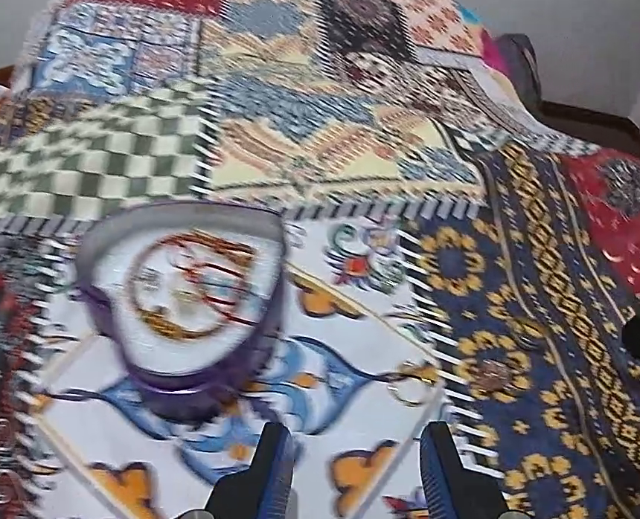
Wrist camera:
Is the quilt at (543, 302) more than 600 mm from where the picture was taken?

no

Checking: how far is point (577, 240) from my camera right now?

286 mm

What distance separates point (55, 318) from the quilt at (543, 302)?

270 mm

Need depth of point (451, 31) from the camera.

688 mm

What's the depth of point (260, 366) in this frame?

189 mm

Pick the farther one: point (55, 318) or point (258, 172).

point (258, 172)

is point (76, 484) behind point (521, 337) depth-wise

no

